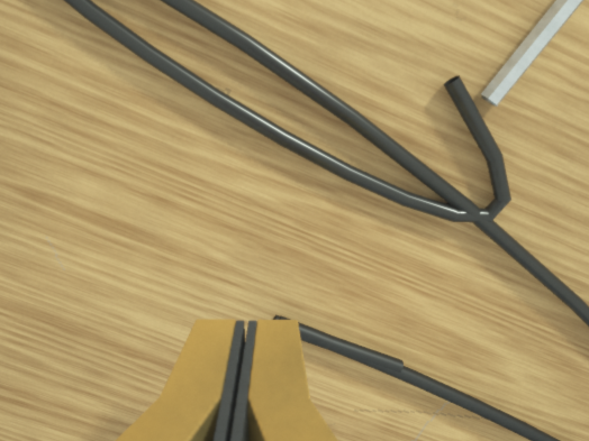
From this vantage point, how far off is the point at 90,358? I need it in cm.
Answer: 14.0 cm.
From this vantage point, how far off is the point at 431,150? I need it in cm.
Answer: 12.1 cm.
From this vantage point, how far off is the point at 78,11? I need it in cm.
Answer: 10.6 cm.
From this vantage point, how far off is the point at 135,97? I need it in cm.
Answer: 11.5 cm.
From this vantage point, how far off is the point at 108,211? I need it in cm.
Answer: 12.5 cm.
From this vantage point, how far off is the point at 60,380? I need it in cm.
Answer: 14.2 cm.
